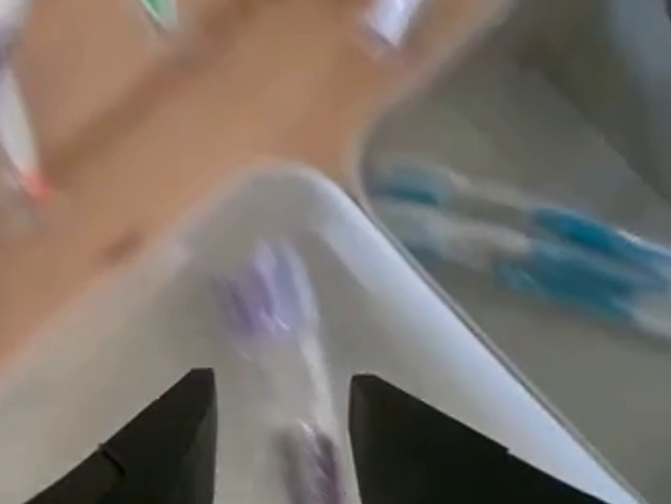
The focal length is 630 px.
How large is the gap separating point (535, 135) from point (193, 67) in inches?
5.71

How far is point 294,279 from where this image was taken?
8.26 inches

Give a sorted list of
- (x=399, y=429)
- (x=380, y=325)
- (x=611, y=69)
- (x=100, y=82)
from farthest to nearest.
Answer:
(x=611, y=69)
(x=100, y=82)
(x=380, y=325)
(x=399, y=429)

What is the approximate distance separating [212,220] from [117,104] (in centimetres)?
9.3

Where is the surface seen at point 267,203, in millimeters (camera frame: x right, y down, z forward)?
(-20, -14, 185)

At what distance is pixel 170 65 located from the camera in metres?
0.252

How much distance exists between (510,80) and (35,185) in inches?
7.88

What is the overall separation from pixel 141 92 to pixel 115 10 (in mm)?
36

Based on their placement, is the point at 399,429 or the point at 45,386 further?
the point at 45,386

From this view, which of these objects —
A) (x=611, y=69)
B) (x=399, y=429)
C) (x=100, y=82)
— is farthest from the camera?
(x=611, y=69)

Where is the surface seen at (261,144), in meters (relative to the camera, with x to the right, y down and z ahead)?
(-0.031, -0.043, 0.257)

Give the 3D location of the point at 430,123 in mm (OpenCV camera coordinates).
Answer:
(37, -52, 269)

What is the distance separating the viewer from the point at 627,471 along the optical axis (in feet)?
0.886

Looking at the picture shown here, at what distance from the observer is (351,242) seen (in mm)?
191

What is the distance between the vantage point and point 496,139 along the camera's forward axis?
27.7 centimetres

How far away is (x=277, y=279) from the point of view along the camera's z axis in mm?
210

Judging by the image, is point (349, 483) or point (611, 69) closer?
point (349, 483)

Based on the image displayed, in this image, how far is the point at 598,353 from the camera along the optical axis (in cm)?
27.4

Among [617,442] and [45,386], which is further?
[617,442]

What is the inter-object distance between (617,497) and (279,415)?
0.110 m

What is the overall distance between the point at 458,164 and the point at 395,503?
0.199 meters

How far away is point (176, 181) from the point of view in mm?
246

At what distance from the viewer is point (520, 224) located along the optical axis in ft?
0.837
